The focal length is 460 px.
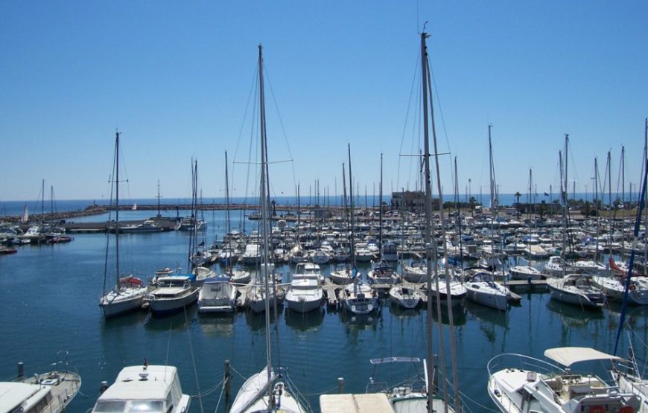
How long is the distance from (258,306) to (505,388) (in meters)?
19.2

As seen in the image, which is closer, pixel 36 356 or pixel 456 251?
pixel 36 356

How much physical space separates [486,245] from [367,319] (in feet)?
118

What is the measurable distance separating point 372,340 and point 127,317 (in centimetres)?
1786

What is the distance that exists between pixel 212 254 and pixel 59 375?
1634 inches

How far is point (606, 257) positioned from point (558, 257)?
1269cm

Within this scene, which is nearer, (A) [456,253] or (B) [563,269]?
(B) [563,269]

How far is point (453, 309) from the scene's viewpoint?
35.2 meters

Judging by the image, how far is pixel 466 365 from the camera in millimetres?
24750

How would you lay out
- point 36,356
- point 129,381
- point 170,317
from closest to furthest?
point 129,381
point 36,356
point 170,317

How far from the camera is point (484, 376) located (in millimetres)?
23125

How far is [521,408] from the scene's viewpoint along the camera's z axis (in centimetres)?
1647

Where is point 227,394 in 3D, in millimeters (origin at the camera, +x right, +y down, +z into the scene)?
(-4296, 8393, 20562)

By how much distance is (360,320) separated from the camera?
108ft

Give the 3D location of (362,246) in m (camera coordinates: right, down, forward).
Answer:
(5.35, 5.61, 64.44)

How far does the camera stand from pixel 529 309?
36281 mm

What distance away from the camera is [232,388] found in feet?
70.8

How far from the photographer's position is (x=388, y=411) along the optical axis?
13.2 m

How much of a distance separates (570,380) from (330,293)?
23503 mm

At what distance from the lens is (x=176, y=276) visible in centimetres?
3928

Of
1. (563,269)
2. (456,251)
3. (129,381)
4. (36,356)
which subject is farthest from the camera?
(456,251)

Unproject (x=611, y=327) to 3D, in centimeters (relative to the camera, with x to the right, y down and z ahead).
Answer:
(1972, 834, 3170)

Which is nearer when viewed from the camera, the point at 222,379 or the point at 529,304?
the point at 222,379
